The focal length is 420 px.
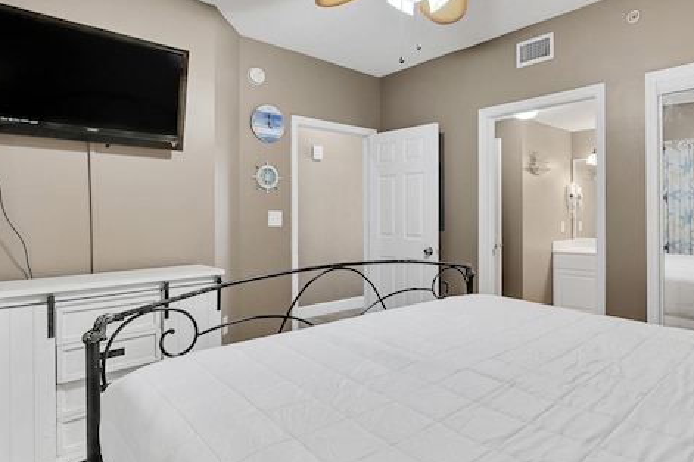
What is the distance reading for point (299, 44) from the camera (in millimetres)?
3509

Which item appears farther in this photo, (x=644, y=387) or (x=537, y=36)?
(x=537, y=36)

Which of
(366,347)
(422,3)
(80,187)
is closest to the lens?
(366,347)

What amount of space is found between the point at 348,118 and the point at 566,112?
235 cm

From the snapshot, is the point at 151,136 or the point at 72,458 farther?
the point at 151,136

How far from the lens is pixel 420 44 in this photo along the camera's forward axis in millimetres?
3396

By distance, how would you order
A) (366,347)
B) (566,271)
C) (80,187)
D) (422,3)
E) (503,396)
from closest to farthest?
(503,396) → (366,347) → (422,3) → (80,187) → (566,271)

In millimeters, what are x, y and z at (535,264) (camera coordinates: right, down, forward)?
(2190, 380, 4719)

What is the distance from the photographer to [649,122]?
2392 millimetres

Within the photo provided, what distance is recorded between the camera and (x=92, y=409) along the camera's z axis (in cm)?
134

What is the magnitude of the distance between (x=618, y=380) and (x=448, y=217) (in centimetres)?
262

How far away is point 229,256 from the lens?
330 centimetres

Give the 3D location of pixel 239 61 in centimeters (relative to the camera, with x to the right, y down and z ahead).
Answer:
(-83, -134, 337)

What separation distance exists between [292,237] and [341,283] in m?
1.81

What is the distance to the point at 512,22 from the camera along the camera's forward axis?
2922 millimetres

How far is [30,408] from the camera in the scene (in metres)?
2.07

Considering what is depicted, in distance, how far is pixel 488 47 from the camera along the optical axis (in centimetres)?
326

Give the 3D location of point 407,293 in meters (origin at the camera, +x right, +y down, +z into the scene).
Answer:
(0.55, 0.55, 3.76)

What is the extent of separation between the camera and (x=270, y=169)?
11.6ft

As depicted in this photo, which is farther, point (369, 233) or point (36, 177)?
point (369, 233)

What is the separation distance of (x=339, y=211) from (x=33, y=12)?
3606mm

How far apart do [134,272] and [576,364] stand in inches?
90.5

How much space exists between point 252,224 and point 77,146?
1295mm
